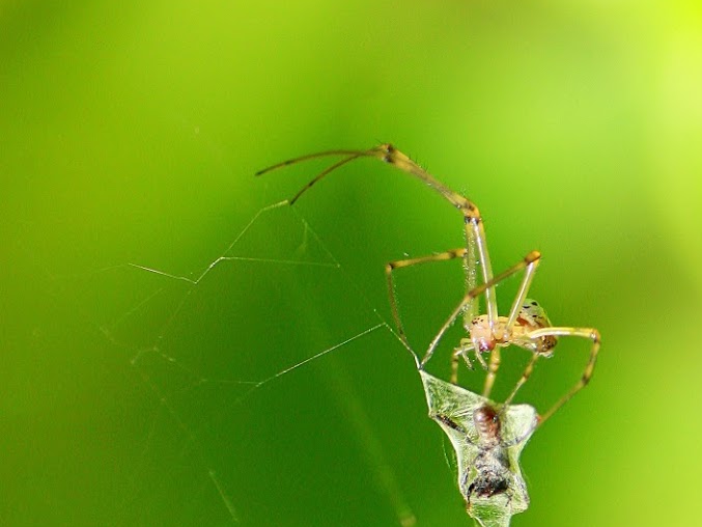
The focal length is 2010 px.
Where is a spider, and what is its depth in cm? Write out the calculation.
Pixel: (478, 285)
Edges: (335, 148), (573, 394)
Apparent span = √((573 − 335)² + (394 − 148)²) = 342 px
Physical span ≈ 2.0 cm
Distance from the camera = focal length × physical span / apparent span = 2010 × 2.0 / 342 = 11.8 cm
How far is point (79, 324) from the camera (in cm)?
11.3
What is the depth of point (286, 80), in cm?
13.9
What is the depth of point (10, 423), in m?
0.120
